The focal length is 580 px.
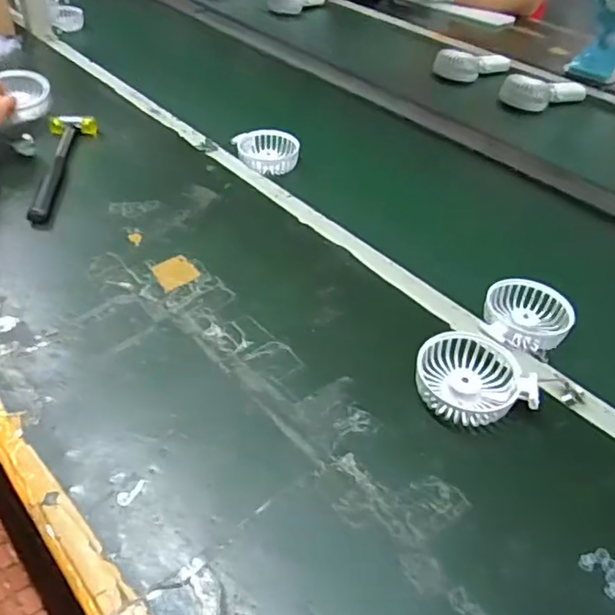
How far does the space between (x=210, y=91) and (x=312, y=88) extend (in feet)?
1.605

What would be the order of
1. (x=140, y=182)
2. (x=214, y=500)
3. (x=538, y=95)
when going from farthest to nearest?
(x=538, y=95) → (x=140, y=182) → (x=214, y=500)

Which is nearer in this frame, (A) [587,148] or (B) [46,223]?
(B) [46,223]

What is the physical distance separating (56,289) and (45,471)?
22.3 cm

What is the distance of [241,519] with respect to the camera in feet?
1.422

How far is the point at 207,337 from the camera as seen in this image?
0.566 m

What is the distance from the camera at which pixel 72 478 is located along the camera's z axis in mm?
460

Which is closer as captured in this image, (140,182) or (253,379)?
(253,379)

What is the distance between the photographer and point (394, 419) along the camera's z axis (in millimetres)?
523

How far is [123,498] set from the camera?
0.450m

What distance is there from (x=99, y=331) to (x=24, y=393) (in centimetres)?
9.3

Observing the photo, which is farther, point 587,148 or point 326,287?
point 587,148

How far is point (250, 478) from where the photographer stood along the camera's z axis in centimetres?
45.8

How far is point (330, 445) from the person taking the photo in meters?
0.481

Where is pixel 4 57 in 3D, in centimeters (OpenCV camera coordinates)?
(-54.6, -45.0, 103.9)

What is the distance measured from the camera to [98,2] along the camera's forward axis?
225.0cm

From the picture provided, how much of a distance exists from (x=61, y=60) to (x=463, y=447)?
3.255ft

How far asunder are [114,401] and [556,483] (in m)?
0.378

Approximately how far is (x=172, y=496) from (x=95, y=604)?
0.089m

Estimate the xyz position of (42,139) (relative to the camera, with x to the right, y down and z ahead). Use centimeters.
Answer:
(-37.9, -24.0, 82.5)

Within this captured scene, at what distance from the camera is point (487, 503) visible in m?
0.457

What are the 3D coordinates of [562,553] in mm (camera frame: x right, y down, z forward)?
(187, 180, 424)

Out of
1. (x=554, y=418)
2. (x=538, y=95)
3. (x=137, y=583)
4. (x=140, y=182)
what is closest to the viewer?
(x=137, y=583)
